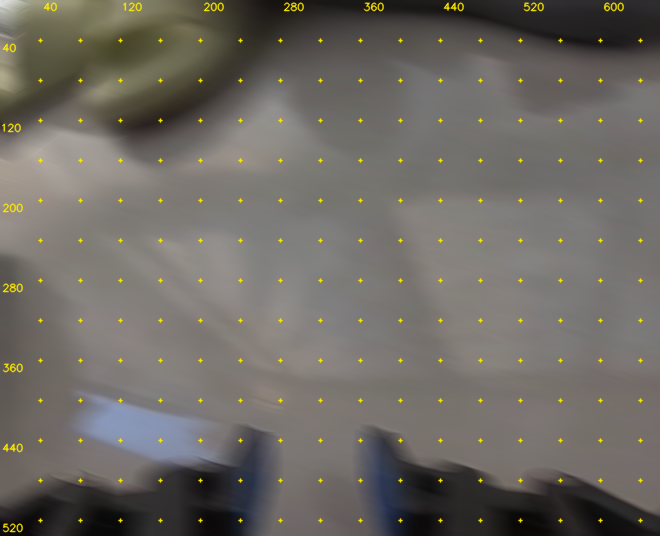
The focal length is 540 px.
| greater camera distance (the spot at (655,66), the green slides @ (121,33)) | green slides @ (121,33) |
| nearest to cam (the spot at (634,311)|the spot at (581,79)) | spot at (634,311) |
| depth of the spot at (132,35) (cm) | 32 |
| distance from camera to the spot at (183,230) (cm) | 27 |
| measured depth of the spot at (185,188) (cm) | 29 |
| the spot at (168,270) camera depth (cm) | 26 |
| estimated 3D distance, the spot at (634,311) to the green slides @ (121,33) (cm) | 34 |
